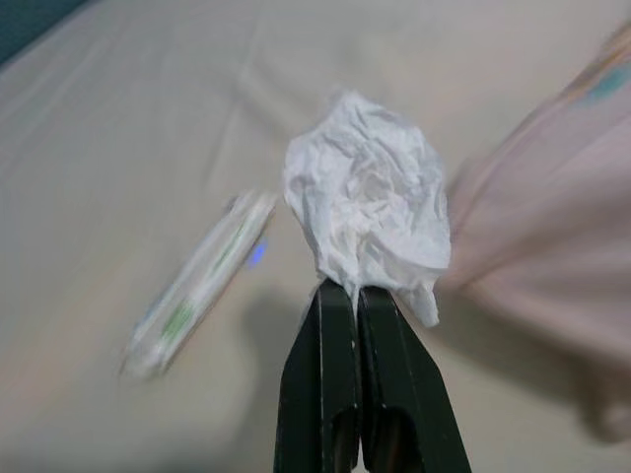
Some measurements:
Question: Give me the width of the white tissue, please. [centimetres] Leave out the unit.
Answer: 4.2

